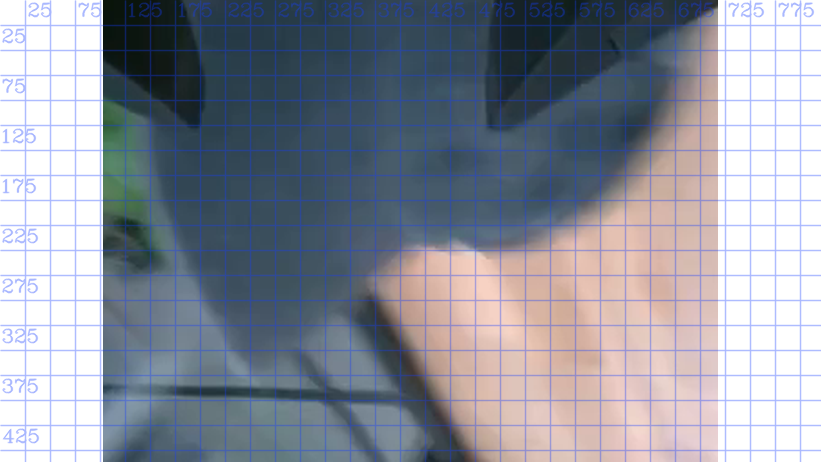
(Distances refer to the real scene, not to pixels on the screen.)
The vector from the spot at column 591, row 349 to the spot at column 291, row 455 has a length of 2.53 meters.
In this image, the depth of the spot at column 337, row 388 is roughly 2.18 meters.
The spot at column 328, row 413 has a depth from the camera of 2.33 meters.
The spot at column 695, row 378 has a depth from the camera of 0.40 meters.
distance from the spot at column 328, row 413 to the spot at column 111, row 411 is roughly 1.49 meters
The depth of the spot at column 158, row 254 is 0.23 meters.
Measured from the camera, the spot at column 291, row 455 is 2.68 meters away.
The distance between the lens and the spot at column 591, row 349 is 0.41 meters.
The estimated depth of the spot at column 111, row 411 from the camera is 3.12 meters.
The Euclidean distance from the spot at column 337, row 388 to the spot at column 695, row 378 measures 1.90 meters.
